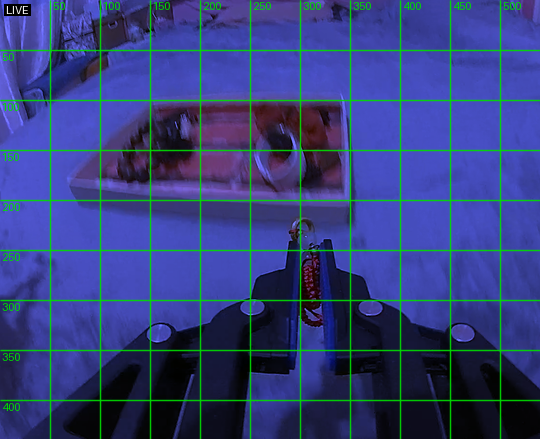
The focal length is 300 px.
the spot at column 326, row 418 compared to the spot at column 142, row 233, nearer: the spot at column 326, row 418
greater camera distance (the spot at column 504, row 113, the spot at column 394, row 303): the spot at column 504, row 113
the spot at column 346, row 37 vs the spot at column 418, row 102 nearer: the spot at column 418, row 102
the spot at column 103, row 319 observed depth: 21.3cm
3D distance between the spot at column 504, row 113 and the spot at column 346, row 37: 73.0cm
